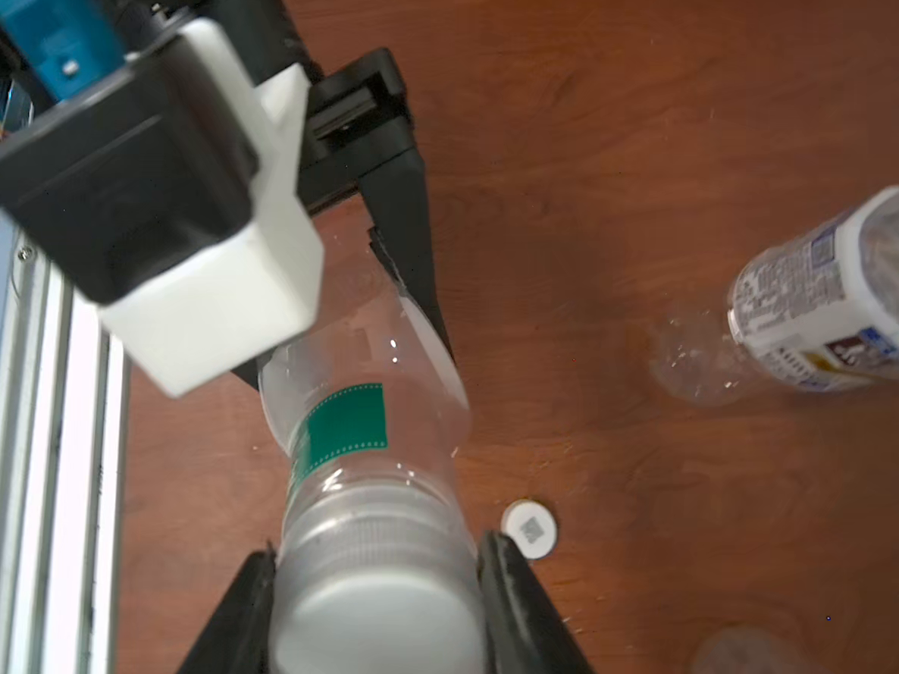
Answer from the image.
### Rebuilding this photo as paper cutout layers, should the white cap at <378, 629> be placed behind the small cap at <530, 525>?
no

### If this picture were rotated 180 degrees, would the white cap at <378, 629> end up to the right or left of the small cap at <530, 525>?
right

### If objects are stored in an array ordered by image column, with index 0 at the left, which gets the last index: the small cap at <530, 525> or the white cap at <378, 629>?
the small cap

